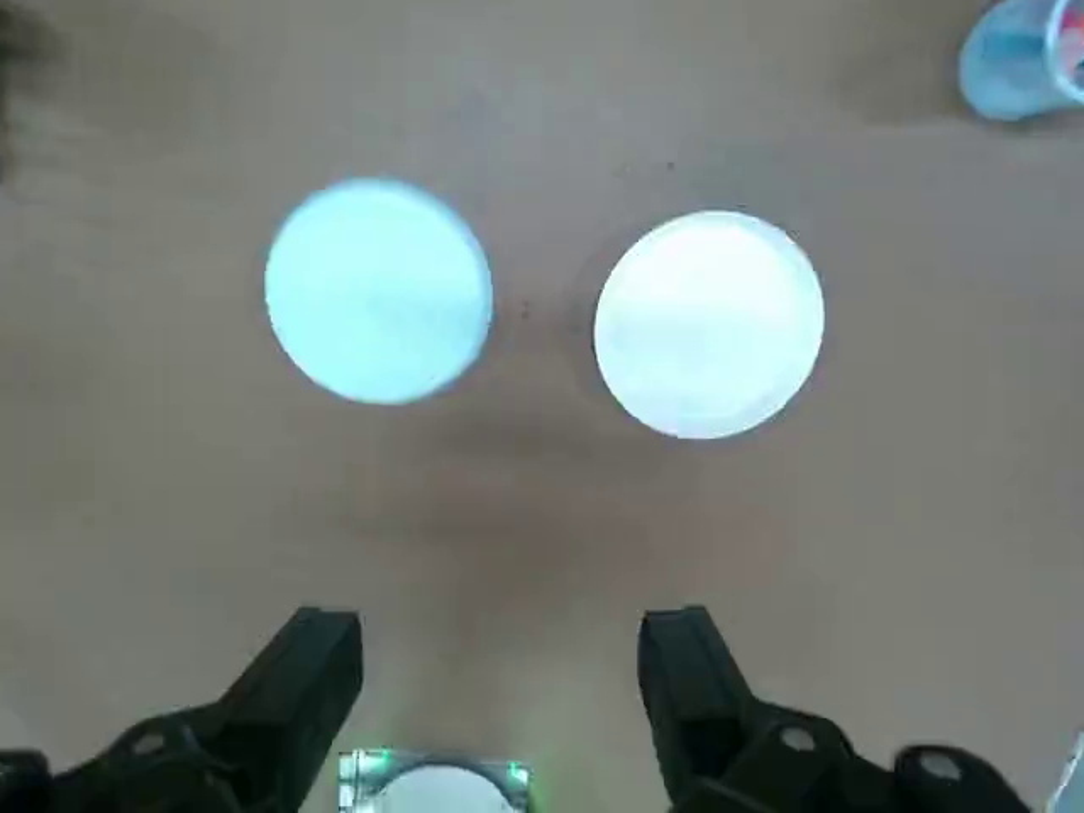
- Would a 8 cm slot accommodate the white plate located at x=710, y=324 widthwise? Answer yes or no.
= no
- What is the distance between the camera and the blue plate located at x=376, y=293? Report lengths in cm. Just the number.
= 50.8
